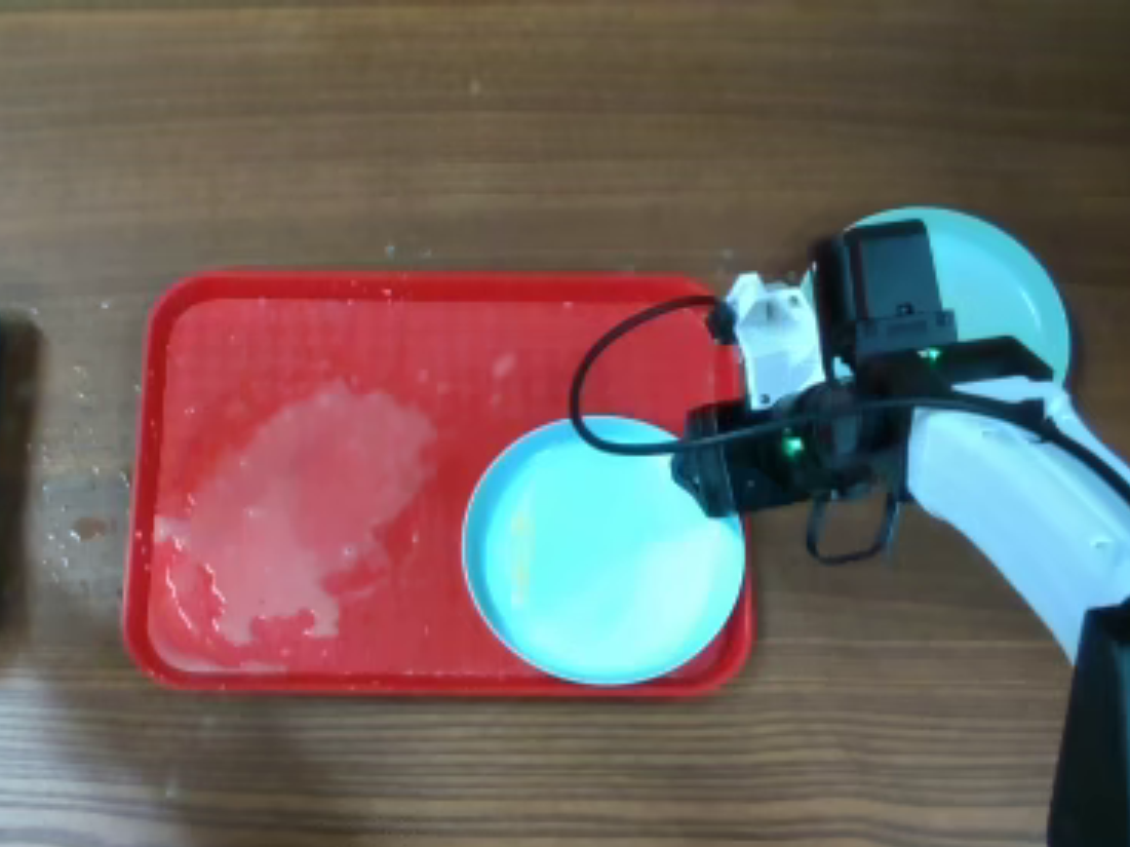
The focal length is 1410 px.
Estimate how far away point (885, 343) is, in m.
0.703
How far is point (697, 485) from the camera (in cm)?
87.3
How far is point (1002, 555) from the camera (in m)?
0.583
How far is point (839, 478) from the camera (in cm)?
76.9
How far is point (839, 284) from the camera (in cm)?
72.9
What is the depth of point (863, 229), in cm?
70.6
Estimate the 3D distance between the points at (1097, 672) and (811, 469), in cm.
32.3
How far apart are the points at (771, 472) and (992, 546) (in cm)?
22.9
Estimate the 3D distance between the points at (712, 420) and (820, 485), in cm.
7.1
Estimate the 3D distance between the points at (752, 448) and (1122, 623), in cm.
36.1
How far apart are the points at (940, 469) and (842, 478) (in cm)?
14.8
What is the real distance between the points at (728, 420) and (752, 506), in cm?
5.1
